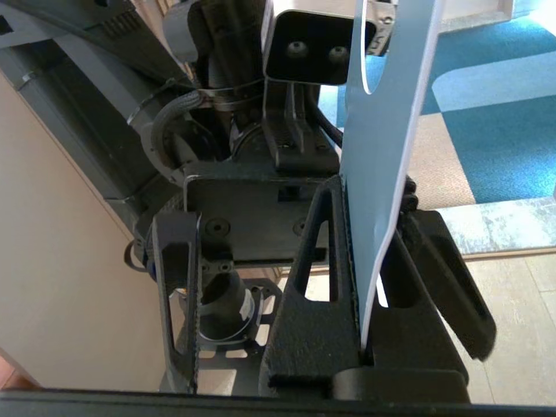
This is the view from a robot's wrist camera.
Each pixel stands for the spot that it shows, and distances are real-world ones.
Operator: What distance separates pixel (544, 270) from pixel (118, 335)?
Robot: 45.2 inches
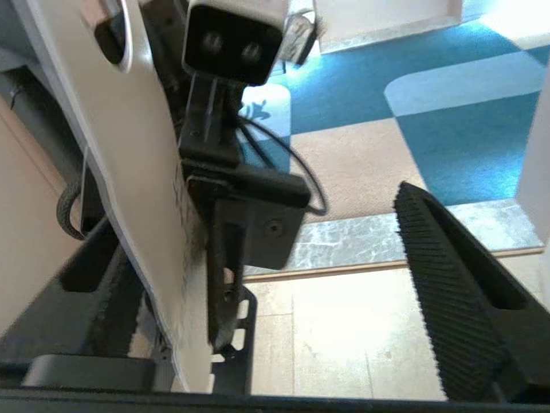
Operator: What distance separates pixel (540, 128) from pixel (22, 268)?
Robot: 52.2 inches
